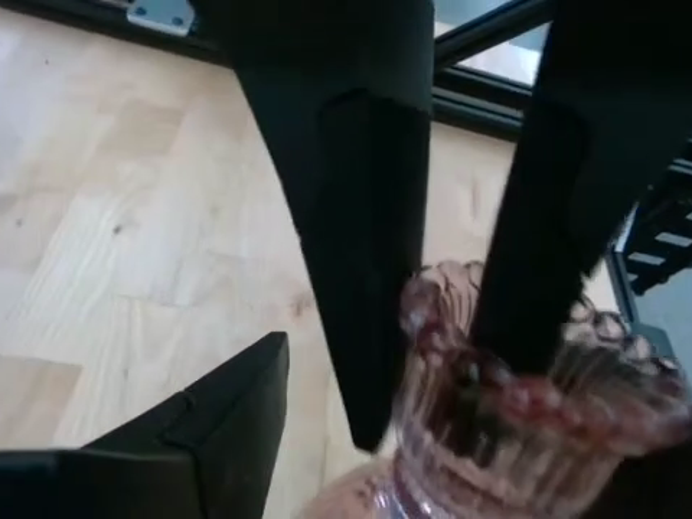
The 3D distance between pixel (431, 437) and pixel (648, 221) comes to 22.6 inches.
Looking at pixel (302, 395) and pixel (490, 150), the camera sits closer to pixel (302, 395).
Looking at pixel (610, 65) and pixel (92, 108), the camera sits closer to pixel (610, 65).
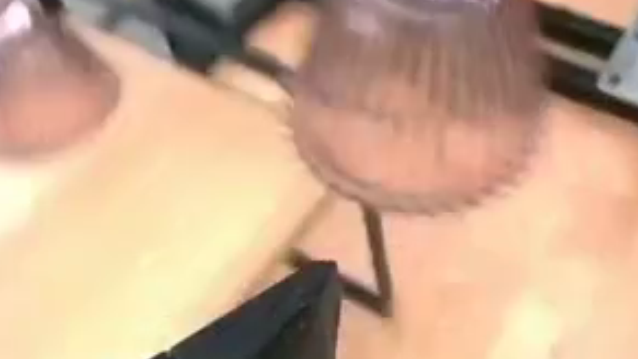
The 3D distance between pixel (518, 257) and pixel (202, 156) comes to 8.5 inches.
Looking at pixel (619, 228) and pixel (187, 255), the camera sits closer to pixel (187, 255).
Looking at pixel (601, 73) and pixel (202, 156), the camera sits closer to pixel (202, 156).
